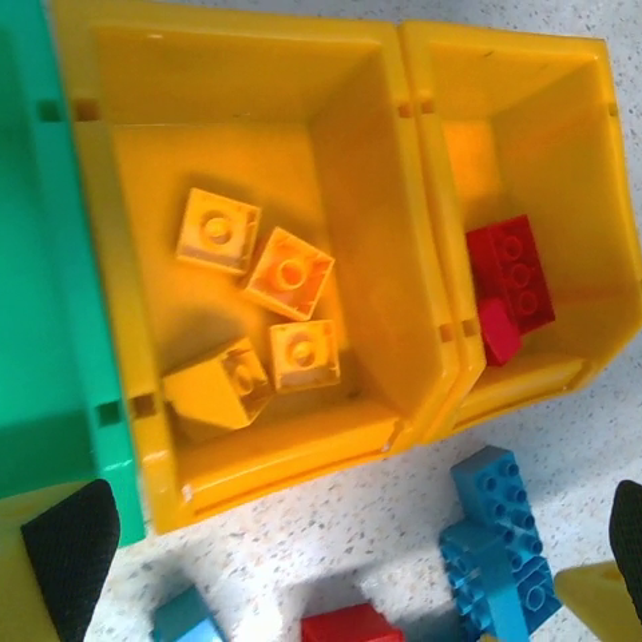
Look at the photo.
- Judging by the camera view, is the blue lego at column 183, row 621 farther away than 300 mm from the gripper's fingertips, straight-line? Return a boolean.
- False
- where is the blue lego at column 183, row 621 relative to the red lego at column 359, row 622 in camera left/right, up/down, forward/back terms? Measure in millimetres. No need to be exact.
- 72 mm left, 24 mm up, 40 mm back.
